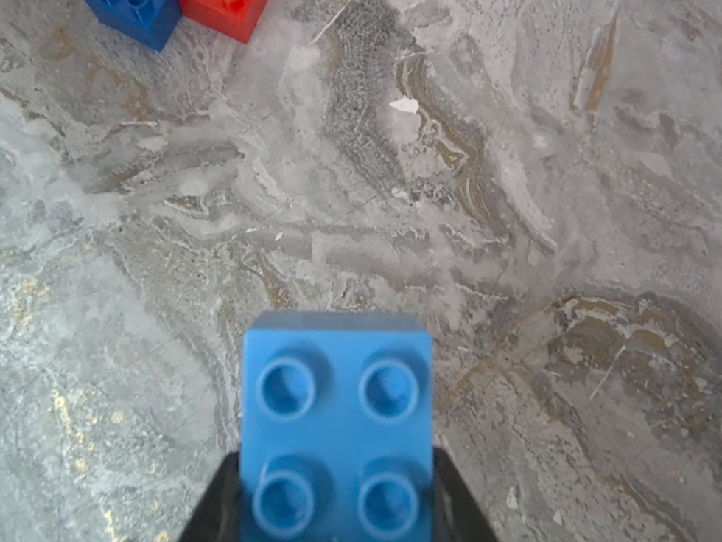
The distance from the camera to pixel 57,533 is 19.4 centimeters.
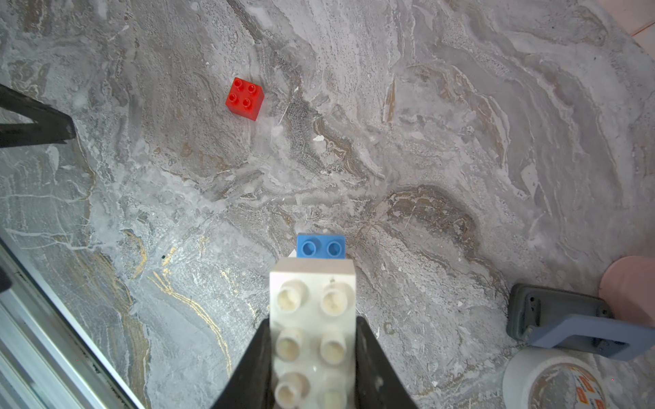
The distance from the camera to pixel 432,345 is 26.1 centimeters.
